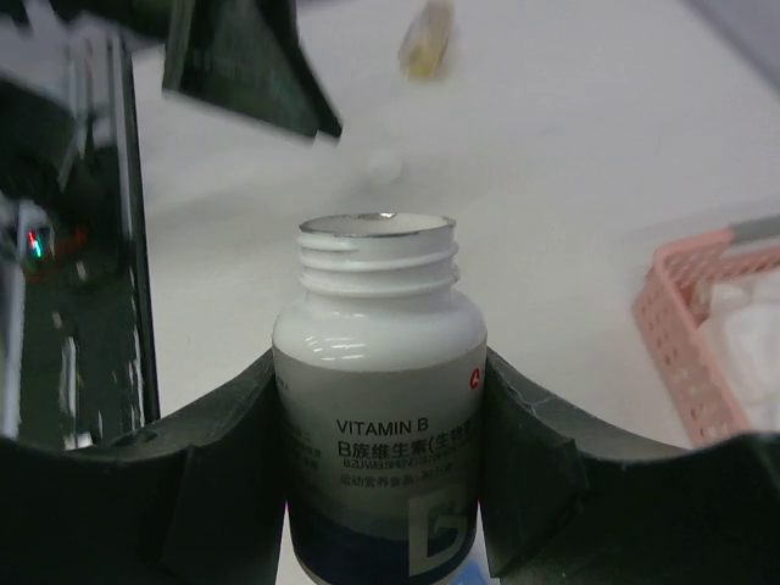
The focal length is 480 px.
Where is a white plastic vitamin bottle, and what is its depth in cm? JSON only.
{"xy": [380, 346], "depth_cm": 9.1}
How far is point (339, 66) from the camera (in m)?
0.579
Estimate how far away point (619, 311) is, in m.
0.411
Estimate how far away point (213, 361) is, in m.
0.430
